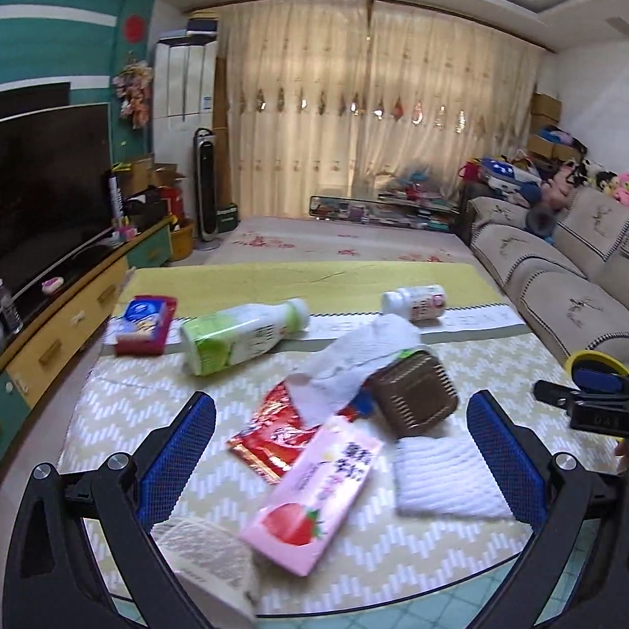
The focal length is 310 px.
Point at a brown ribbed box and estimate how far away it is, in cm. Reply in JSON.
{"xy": [413, 396], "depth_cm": 25.4}
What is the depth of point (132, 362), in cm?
30.7
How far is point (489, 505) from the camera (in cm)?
20.9
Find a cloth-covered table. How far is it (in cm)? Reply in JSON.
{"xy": [390, 568], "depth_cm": 16.8}
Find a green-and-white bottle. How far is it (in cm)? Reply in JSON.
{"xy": [240, 334], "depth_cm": 30.8}
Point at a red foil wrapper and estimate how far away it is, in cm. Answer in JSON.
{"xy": [272, 435], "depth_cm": 25.5}
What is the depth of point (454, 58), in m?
1.959
